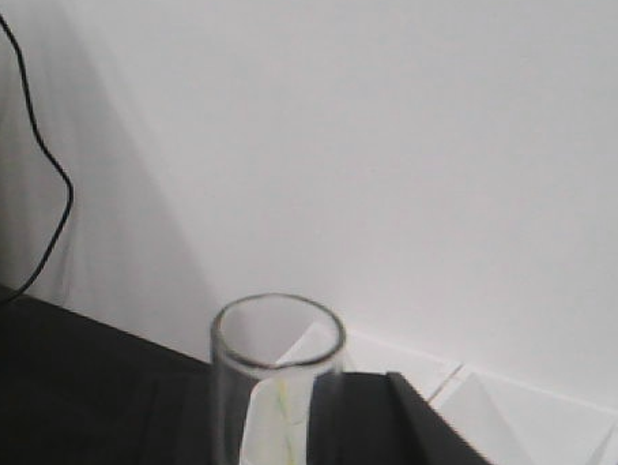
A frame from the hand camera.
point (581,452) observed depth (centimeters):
65
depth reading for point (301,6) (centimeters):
72
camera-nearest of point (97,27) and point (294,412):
point (294,412)
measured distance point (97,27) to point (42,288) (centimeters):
45
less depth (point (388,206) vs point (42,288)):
point (388,206)
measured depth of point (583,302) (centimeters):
64
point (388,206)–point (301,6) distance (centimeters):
23
